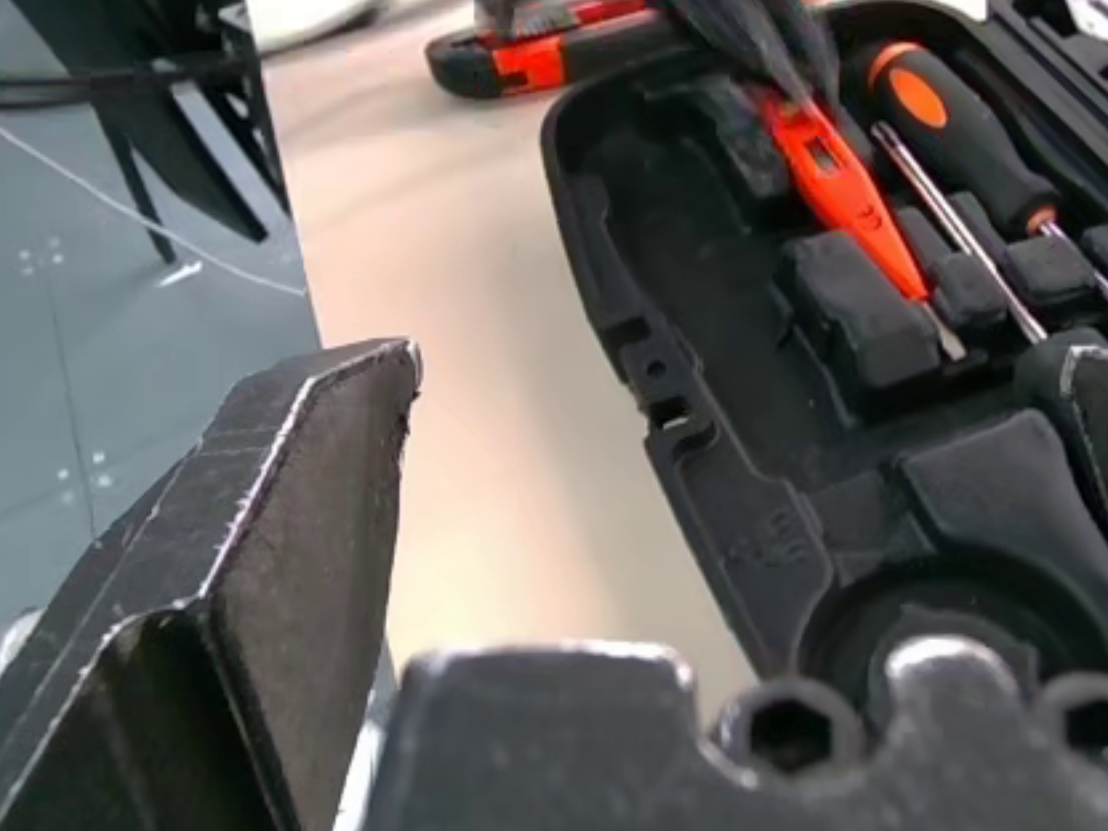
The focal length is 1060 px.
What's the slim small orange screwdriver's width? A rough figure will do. 19mm
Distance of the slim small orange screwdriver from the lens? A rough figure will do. 288mm
